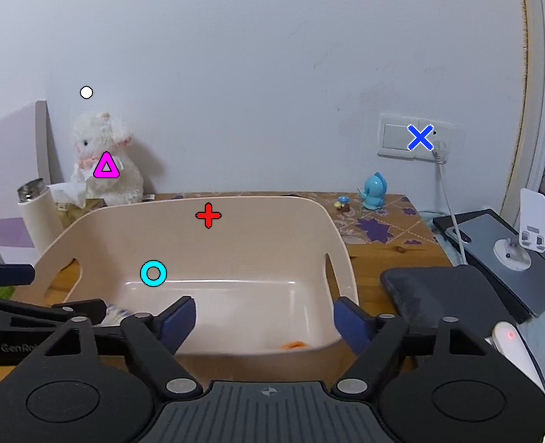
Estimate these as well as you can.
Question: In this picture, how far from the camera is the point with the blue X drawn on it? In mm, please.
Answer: 548 millimetres

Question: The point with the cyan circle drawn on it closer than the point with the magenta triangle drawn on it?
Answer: yes

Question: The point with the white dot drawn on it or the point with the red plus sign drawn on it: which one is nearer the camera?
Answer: the point with the red plus sign drawn on it

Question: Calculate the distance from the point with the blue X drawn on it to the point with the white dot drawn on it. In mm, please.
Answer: 757 millimetres

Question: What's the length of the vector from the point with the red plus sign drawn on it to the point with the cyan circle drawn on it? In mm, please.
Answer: 123 millimetres

